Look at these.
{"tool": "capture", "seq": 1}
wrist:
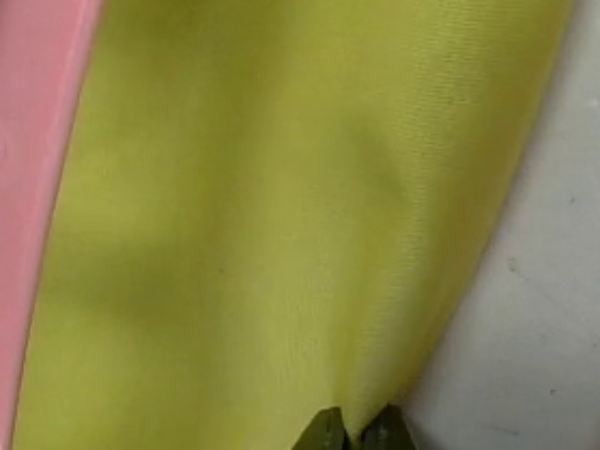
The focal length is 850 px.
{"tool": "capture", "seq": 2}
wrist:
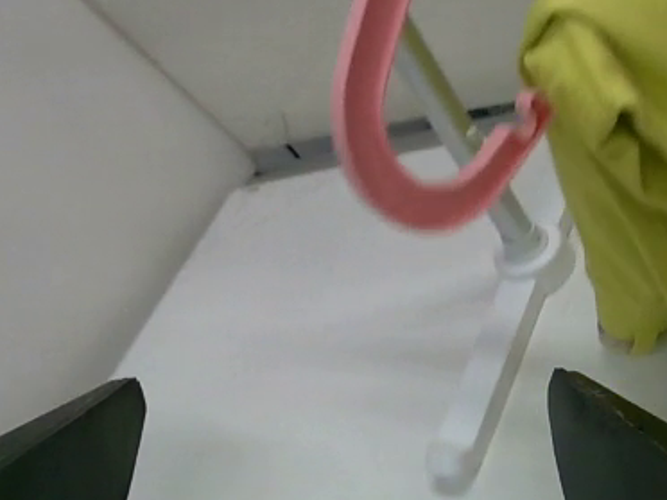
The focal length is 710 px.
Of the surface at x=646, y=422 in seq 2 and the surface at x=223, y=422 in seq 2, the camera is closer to the surface at x=646, y=422 in seq 2.
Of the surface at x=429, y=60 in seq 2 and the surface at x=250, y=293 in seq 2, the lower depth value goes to the surface at x=429, y=60 in seq 2.
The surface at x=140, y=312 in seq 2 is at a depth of 969 mm.
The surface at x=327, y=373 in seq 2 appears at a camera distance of 624 mm.
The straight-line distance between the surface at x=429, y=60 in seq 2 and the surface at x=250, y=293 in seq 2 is 434 mm.
